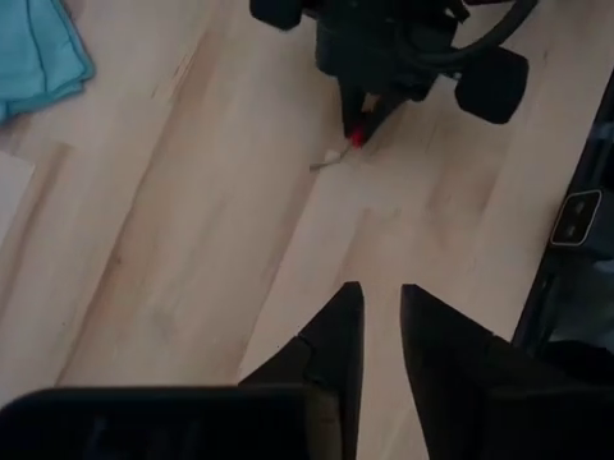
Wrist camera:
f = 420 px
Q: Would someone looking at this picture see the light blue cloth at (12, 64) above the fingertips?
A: yes
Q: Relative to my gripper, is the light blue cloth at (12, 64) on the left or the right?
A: left
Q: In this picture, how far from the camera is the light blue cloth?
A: 349 mm
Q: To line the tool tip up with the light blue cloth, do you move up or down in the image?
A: up
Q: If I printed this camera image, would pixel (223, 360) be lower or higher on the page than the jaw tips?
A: lower
